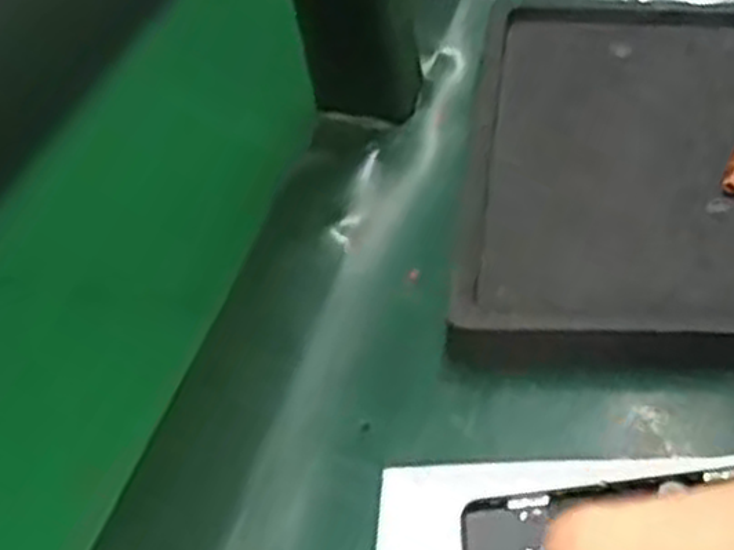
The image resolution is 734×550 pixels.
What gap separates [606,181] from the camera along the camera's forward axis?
45.8 centimetres

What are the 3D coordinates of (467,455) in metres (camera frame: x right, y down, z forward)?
(0.038, 0.068, 0.387)

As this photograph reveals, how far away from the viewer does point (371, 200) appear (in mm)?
475

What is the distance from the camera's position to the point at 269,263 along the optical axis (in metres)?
0.47

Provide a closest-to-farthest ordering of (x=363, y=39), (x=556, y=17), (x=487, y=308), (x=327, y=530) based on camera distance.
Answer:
1. (x=327, y=530)
2. (x=487, y=308)
3. (x=363, y=39)
4. (x=556, y=17)

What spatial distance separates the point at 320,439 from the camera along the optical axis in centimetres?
39.7

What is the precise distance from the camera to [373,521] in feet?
1.22

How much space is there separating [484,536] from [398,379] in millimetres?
79

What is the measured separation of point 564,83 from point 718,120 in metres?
0.08

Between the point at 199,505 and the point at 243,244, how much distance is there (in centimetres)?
14.5

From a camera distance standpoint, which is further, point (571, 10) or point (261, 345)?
point (571, 10)

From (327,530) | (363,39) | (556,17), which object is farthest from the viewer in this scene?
(556,17)

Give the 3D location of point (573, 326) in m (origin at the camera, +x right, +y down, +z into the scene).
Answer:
(0.082, 0.021, 0.398)

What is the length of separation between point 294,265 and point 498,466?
14.2 centimetres

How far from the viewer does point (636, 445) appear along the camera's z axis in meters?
0.38

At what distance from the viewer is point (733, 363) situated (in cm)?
38.7

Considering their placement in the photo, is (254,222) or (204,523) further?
(254,222)

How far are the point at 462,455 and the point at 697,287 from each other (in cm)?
11.8

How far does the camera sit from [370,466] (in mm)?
387

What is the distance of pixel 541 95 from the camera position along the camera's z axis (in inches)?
19.84

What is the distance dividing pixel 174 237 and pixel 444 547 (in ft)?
0.69

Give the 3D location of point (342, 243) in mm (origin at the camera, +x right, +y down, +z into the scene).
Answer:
(-9, -14, 464)

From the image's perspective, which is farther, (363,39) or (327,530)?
(363,39)
